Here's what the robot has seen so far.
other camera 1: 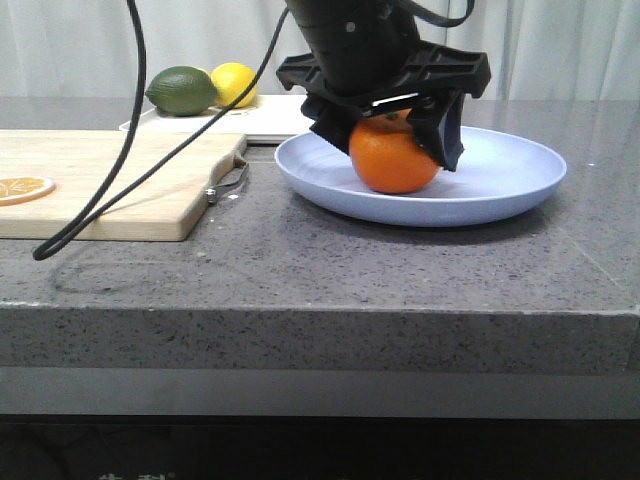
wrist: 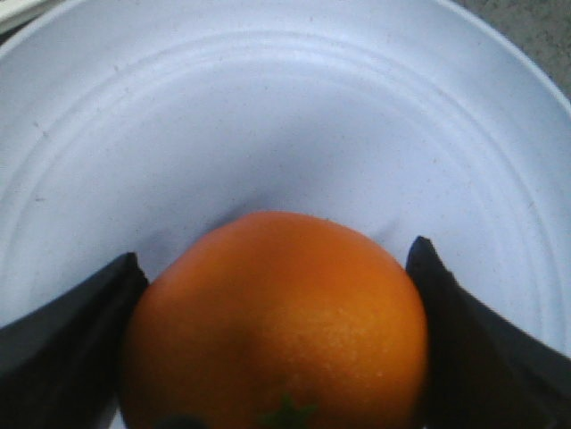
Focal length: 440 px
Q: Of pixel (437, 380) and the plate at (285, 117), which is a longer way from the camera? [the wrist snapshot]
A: plate at (285, 117)
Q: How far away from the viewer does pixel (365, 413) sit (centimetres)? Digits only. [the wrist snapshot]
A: 7.9
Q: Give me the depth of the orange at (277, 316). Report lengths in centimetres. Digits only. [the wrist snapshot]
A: 8.2
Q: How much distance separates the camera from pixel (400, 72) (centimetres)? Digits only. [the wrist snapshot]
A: 16.8
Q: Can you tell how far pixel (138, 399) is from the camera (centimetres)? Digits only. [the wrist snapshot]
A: 8.6
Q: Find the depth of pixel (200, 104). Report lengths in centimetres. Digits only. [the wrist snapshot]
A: 16.6
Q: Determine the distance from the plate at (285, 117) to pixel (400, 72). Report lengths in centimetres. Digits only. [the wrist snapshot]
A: 4.7
